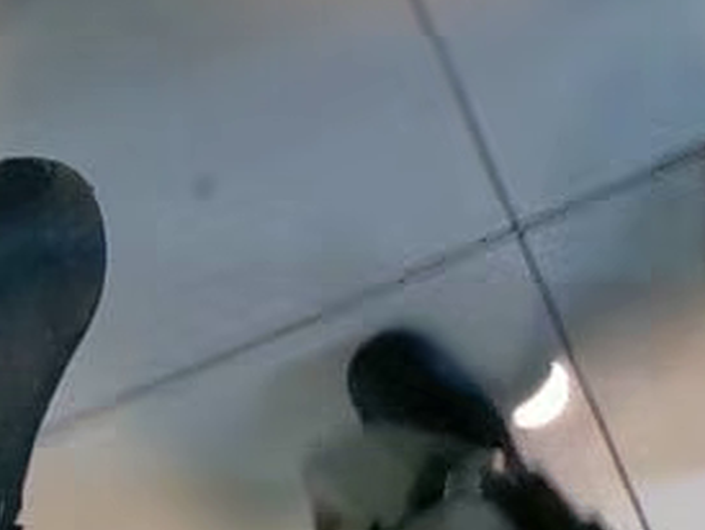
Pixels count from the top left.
Q1. Estimate the distance between the camera and point 546,255. Tell me briefly.
A1. Maybe 0.657 metres.

Q2. Could you estimate how far point 618,330 is from the camera? Tell me briefly.
A2. 0.656 metres.

Q3. Is point 119,397 in front of point 6,297, as seen from the camera?
A3. no

